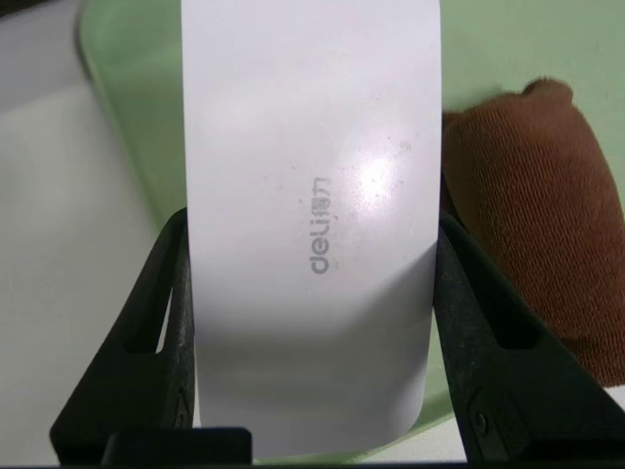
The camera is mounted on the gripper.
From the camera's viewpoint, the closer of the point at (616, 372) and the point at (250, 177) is the point at (250, 177).
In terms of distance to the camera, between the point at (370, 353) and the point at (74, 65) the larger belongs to the point at (74, 65).
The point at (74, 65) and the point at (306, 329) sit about 187 mm from each other.
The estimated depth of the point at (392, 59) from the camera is 106 mm.
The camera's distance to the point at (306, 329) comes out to 114 mm.
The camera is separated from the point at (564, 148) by 171 mm.
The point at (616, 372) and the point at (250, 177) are 172 mm apart.
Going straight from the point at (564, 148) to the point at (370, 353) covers 116 mm.
